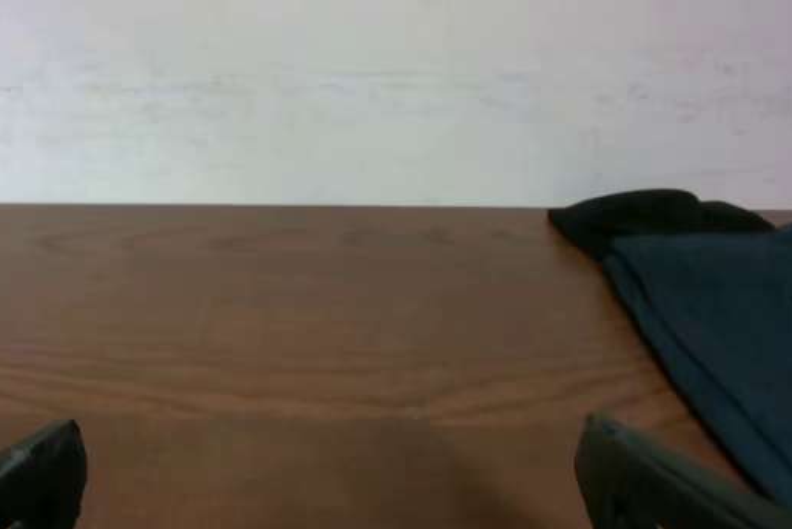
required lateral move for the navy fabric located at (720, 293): Right
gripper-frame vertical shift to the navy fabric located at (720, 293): 104 millimetres down
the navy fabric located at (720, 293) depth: 391 millimetres
